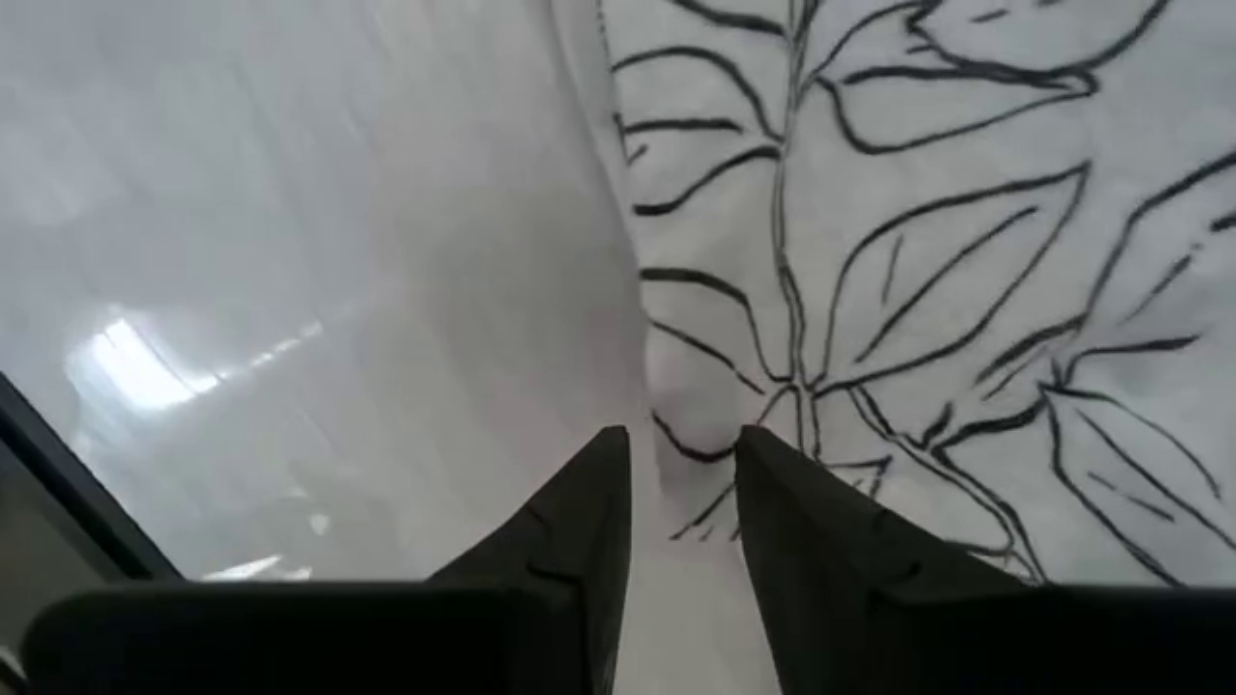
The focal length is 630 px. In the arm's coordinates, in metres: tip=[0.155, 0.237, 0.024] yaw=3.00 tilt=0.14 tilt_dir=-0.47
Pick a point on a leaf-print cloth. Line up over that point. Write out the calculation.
Leaf-print cloth: pixel (933, 170)
Spot straight below the gripper: (684, 414)
Offset right in the picture ≈ 0.040 m
Offset up in the picture ≈ 0.048 m
Picture right, in the arm's axes = (cos(yaw), sin(yaw)) = (cos(3.00), sin(3.00)) = (-0.990, 0.141)
Picture up, in the arm's axes = (-sin(yaw), cos(yaw)) = (-0.141, -0.990)
Move = offset right * picture right + offset up * picture up = 0.040 * (-0.990, 0.141) + 0.048 * (-0.141, -0.990) = (-0.046, -0.042) m
Goal = tip + move = (0.155, 0.237) + (-0.046, -0.042) = (0.109, 0.195) m
Distance to move = sqrt((-0.046)^2 + (-0.042)^2) = 0.062 m
Lined up before moving (within 0.02 m)? 0.062 >= 0.02, so no
